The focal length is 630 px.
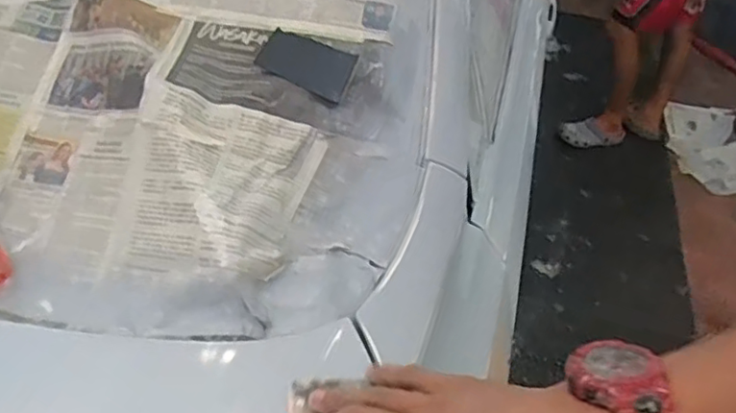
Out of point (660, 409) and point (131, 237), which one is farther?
point (131, 237)

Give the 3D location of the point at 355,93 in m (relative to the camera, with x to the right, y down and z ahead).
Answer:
(-0.015, -0.139, 0.777)

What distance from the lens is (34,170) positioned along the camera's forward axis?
2.427ft

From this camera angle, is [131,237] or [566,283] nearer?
[131,237]

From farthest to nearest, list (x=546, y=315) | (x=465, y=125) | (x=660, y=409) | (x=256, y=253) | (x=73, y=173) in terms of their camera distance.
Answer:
1. (x=546, y=315)
2. (x=465, y=125)
3. (x=73, y=173)
4. (x=256, y=253)
5. (x=660, y=409)

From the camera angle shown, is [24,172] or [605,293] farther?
[605,293]

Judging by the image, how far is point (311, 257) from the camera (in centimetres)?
68.3

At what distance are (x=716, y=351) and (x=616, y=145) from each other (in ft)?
7.573

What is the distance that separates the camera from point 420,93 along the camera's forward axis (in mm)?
790

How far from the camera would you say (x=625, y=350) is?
1.226ft

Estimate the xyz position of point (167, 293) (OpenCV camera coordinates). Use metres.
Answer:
(-0.206, 0.089, 0.649)

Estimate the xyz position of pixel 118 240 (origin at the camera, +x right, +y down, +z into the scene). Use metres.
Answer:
(-0.272, 0.037, 0.690)

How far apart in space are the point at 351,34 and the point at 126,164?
31.7cm

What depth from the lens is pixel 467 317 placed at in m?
0.776

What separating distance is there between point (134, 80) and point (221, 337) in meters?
0.314

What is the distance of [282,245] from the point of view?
2.249ft

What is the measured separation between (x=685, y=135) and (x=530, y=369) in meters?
1.487

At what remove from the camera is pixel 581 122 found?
252.2 centimetres

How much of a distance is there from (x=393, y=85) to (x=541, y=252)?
1.427 metres

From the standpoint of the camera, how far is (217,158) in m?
0.699

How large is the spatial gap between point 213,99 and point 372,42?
0.211 meters

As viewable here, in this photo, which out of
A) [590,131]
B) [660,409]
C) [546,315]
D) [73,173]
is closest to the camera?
[660,409]

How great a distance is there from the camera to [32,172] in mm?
740
